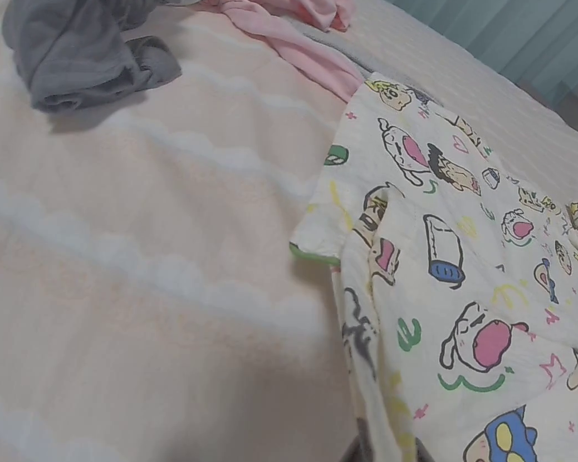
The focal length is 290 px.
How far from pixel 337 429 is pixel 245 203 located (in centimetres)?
11.2

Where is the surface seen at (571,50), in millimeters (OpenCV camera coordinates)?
(1278, -1026, 898)

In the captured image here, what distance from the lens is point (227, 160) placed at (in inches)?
6.55

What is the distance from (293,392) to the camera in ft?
0.322

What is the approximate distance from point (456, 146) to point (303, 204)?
163mm

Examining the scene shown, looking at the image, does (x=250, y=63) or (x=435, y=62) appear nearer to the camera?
(x=250, y=63)

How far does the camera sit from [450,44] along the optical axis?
799 millimetres

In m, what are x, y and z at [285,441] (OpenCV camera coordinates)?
(-0.006, 0.072, 0.086)

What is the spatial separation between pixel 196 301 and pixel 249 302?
0.021 meters

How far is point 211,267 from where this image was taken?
12.6 cm

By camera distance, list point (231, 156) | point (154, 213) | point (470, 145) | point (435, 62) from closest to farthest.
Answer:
point (154, 213), point (231, 156), point (470, 145), point (435, 62)

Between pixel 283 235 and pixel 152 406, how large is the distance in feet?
0.301

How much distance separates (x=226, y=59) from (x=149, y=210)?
6.68 inches

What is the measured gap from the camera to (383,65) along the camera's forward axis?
317 mm

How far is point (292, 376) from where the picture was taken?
10.2cm

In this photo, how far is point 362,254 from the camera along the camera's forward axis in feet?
0.377

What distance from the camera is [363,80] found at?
25.6cm

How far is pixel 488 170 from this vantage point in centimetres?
23.0

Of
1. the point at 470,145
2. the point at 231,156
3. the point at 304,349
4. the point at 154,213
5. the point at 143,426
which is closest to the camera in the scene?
the point at 143,426

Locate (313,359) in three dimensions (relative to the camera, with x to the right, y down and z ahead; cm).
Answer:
(0.8, 5.0, 10.7)

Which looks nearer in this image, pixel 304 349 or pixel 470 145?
pixel 304 349

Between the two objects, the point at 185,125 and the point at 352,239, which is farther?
the point at 185,125

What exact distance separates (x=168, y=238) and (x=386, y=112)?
173 mm
